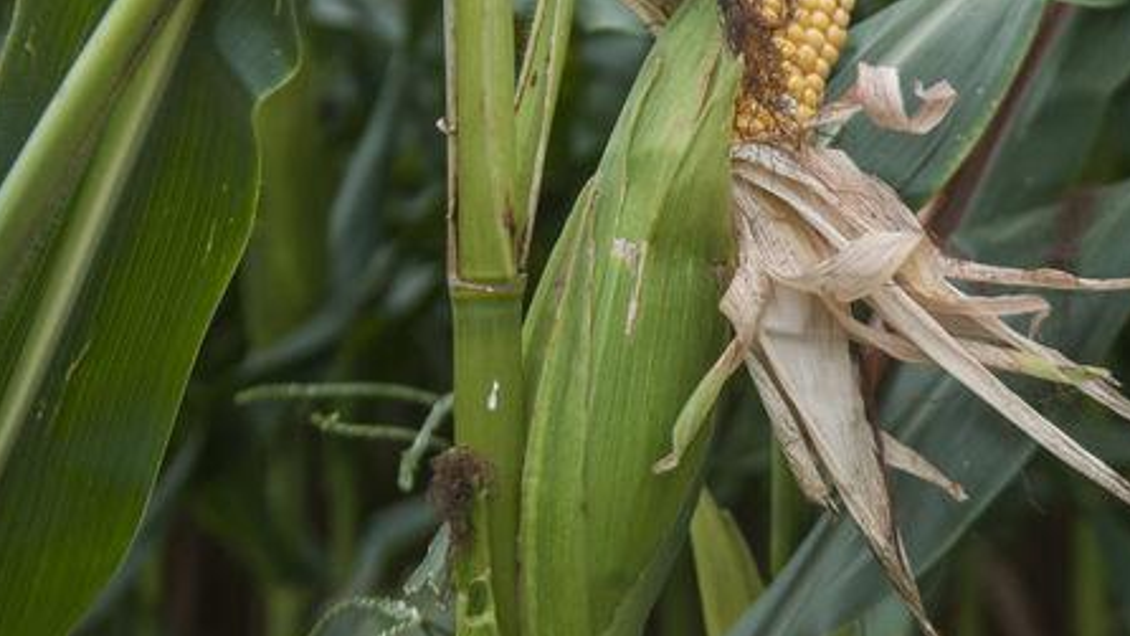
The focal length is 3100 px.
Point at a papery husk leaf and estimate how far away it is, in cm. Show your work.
Location: (890, 102)
Edge pixels: (832, 100), (953, 105)
Size in pixels = sqrt((953 - 832)^2 + (105 - 100)^2) = 121 px
Real size ≈ 3.6 cm
Distance = focal length * real size / size in pixels = 3100 * 3.6 / 121 = 92.2 cm
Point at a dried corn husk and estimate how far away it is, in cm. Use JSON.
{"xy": [862, 279], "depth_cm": 85.8}
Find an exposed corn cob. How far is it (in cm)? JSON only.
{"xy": [796, 8], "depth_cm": 89.1}
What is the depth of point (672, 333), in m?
0.860
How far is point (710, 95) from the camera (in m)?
0.872
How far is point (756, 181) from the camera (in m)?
0.886
